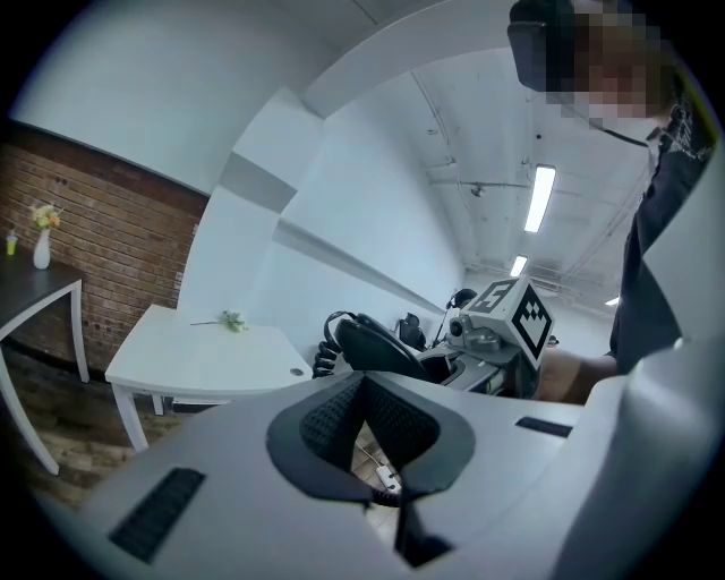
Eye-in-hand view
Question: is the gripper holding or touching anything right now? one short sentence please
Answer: no, the gripper isn't holding or touching anything.

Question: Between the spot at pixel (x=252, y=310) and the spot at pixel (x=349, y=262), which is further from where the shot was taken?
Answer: spot at pixel (x=349, y=262)

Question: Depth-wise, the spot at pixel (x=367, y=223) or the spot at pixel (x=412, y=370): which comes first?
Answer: spot at pixel (x=412, y=370)

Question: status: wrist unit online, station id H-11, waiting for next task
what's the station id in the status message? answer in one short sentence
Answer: the station id is H-11.

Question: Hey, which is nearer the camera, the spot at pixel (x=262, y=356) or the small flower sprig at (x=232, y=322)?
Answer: spot at pixel (x=262, y=356)

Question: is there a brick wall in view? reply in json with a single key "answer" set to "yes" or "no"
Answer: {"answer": "yes"}

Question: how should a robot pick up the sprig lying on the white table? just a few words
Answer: gently, by the stem

